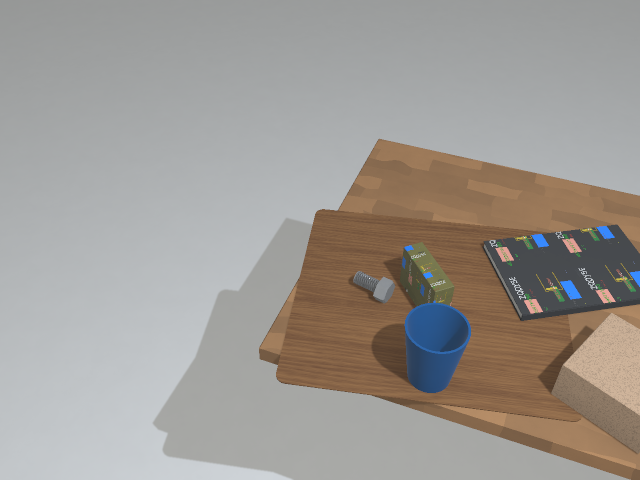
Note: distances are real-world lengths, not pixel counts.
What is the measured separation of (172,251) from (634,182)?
1.580 meters

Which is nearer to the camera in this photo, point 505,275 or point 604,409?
point 604,409

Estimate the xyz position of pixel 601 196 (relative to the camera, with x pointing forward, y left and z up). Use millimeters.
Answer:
(1138, -475, 73)

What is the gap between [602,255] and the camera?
101.2 cm

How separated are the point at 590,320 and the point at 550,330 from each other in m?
0.064

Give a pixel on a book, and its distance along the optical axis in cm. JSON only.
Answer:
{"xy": [567, 271], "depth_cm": 98.7}

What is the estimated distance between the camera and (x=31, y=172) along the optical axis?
7.737 feet

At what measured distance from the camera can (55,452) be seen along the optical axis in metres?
1.569

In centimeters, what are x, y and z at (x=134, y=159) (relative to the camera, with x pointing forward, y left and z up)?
(241.7, 66.5, 28.9)

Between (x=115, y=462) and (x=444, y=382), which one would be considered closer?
(x=444, y=382)

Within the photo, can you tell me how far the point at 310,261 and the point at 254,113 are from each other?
172.9cm

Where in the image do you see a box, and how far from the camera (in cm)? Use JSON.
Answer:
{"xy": [424, 277], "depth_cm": 89.9}

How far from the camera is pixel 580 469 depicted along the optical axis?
154.4cm

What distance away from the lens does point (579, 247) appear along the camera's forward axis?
1.025m

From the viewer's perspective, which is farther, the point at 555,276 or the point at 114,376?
the point at 114,376

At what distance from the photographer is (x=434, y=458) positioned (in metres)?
1.563

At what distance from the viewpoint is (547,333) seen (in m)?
0.917

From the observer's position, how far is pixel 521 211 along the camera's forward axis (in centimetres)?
110.8

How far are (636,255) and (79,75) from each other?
97.68 inches
